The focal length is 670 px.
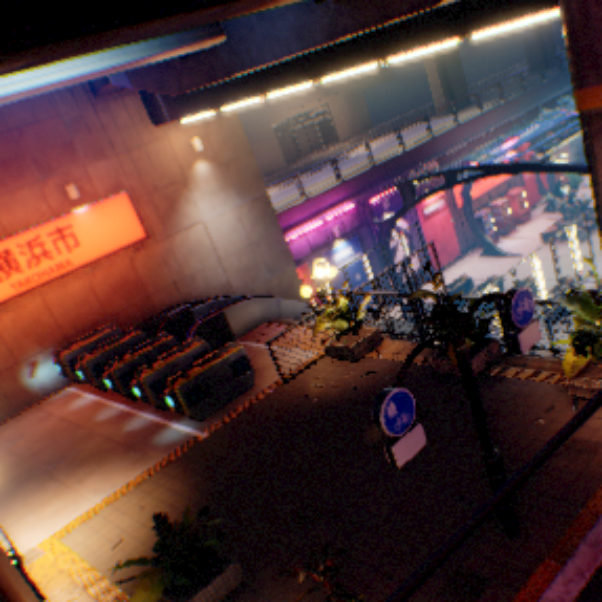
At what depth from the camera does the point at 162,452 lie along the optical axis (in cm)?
1555

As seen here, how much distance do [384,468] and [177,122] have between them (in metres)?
16.5

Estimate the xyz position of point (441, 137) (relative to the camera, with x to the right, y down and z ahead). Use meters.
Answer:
(8.30, -9.26, 38.68)

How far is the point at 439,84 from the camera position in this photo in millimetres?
52634

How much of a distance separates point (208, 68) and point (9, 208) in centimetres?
780

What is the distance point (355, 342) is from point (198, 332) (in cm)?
569

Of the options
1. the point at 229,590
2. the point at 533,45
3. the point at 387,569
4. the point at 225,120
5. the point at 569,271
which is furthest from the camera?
the point at 533,45

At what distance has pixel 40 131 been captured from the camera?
71.8 ft

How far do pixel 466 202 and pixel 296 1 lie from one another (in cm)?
2694

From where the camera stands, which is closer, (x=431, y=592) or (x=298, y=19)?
(x=431, y=592)

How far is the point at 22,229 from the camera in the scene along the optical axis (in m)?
21.6

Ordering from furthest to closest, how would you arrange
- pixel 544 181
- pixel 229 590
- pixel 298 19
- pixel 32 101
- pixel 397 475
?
pixel 544 181 > pixel 32 101 > pixel 298 19 > pixel 397 475 > pixel 229 590

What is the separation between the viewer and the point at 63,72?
573 inches

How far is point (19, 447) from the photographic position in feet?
62.0

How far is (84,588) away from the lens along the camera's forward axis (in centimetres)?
1170

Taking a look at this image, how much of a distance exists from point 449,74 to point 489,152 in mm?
24359

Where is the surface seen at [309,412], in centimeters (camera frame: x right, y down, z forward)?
(27, 249, 1475)

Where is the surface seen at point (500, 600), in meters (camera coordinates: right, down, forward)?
(2.54, 3.82, 7.94)

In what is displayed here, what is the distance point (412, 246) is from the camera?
1470 inches

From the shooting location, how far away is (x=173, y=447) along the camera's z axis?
1555 cm

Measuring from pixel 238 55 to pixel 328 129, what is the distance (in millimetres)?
46114

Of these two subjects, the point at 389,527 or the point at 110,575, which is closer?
the point at 389,527

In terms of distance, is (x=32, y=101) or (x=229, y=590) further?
(x=32, y=101)
